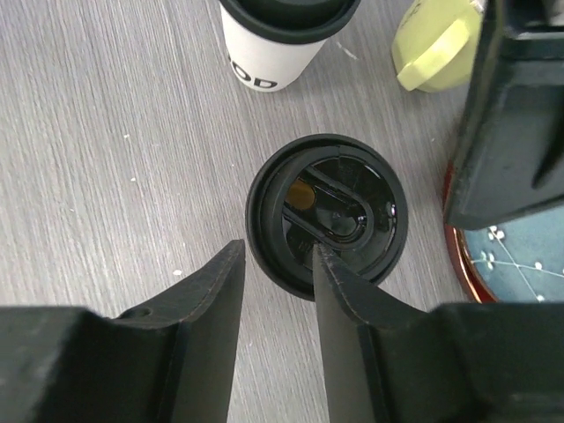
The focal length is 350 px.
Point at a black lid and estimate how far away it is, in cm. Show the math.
Position in the image: (326, 189)
Opposite edges: (247, 232), (403, 195)
Size in pixels = √((403 − 247)² + (232 − 195)²) = 160 px
Real size ≈ 8.1 cm
Distance from the camera = focal length × real size / size in pixels = 350 × 8.1 / 160 = 17.7 cm
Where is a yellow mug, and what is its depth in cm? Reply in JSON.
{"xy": [447, 46], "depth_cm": 21.1}
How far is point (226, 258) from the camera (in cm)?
12.1
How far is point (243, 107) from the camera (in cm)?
28.8
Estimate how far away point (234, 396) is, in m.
0.271
